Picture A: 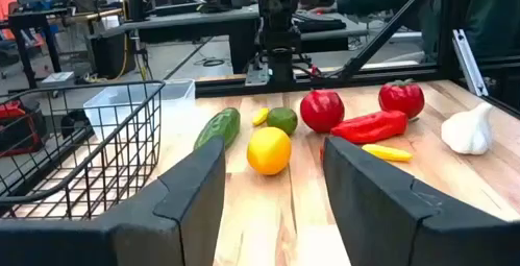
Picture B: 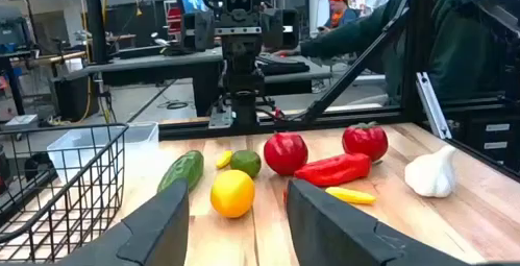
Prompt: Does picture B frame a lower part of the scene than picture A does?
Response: No.

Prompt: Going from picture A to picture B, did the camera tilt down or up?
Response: Up.

